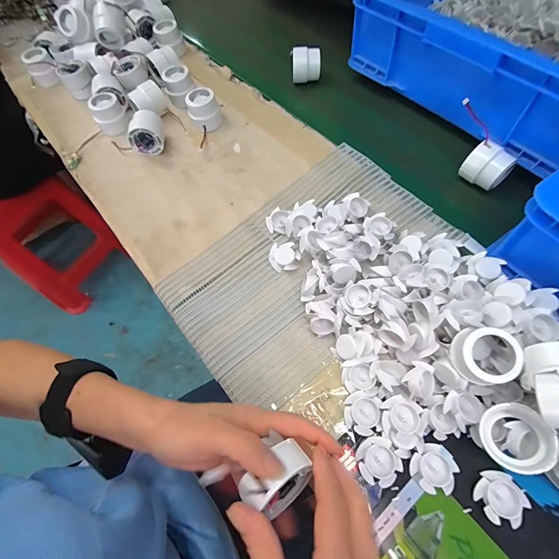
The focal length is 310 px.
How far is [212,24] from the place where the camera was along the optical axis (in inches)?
40.99

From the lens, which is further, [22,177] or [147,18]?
[22,177]

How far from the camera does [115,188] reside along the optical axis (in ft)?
1.65

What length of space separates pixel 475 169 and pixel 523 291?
198mm

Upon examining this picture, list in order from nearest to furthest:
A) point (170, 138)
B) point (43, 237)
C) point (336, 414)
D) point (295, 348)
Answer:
point (336, 414) < point (295, 348) < point (170, 138) < point (43, 237)

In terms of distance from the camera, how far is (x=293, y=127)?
52.4cm

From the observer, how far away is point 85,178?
0.52 meters

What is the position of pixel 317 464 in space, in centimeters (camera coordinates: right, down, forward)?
(2.8, 13.4, 22.7)

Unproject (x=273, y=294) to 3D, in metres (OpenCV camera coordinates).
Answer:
(-0.008, 0.019, 0.399)

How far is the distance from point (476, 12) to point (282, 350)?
24.79 inches

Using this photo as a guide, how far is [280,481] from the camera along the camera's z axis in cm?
20.7

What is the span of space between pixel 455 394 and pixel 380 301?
0.372ft

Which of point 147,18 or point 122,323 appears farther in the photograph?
point 122,323

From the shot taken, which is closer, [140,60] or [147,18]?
[140,60]

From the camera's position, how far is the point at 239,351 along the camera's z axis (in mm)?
367

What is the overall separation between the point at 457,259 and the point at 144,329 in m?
1.12

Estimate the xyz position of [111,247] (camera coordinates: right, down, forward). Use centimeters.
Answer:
(-64.7, -12.2, 120.6)

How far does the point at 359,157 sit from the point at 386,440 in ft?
1.27

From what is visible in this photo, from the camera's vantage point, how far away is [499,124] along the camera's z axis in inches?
16.93

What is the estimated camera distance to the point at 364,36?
20.25 inches

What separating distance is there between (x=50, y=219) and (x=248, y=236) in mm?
1402

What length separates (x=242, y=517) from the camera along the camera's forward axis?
0.20m

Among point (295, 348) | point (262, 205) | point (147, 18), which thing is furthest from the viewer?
point (147, 18)
